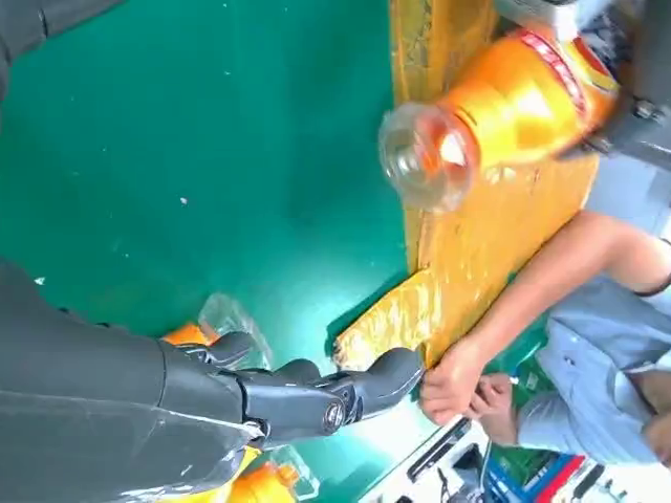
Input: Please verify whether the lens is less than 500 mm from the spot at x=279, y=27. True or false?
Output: True.
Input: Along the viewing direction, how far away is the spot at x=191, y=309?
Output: It's about 301 mm away.
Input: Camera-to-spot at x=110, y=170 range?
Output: Looks like 220 mm.
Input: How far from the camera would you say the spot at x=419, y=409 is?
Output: It's roughly 692 mm from the lens.
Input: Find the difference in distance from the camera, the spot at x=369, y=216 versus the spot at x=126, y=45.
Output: 175 mm.
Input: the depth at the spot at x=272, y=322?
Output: Estimated at 363 mm.
